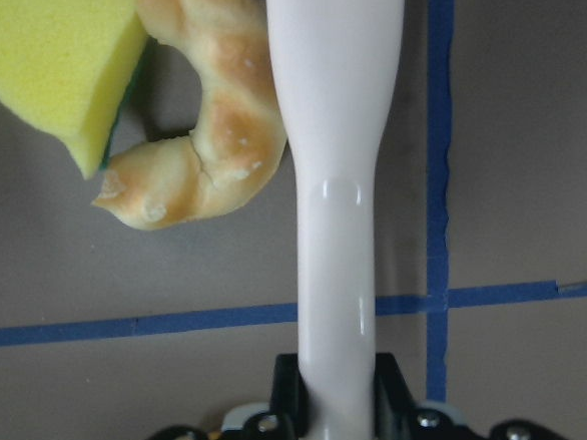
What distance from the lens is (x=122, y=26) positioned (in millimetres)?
168

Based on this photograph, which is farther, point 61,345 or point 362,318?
point 61,345

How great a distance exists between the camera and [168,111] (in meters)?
0.188

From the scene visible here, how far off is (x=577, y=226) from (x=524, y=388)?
86 millimetres

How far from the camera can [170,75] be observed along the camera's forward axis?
18.4cm

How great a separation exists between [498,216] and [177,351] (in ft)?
0.525

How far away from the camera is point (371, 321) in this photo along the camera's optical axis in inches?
5.36

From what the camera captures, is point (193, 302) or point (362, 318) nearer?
point (362, 318)

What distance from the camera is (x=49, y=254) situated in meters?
0.209

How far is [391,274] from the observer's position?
0.210m

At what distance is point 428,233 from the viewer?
204mm

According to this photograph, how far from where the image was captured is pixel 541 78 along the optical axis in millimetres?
182

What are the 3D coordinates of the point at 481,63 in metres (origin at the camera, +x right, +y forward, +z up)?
(0.073, 0.180, 0.061)

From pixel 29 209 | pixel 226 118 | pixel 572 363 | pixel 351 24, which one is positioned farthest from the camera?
pixel 572 363

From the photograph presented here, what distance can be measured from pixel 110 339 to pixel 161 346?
2.4 cm

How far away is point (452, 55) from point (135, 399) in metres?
0.216

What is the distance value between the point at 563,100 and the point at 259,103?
0.122 m

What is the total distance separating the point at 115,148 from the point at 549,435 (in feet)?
0.581

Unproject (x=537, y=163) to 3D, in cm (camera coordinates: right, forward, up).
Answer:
(10.2, 19.3, 2.3)

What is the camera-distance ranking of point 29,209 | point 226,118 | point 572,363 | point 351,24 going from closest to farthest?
point 351,24
point 226,118
point 29,209
point 572,363

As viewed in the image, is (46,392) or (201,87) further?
(46,392)

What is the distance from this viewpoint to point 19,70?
17.3 centimetres

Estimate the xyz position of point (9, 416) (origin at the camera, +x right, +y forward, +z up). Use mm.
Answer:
(-145, 239, -100)
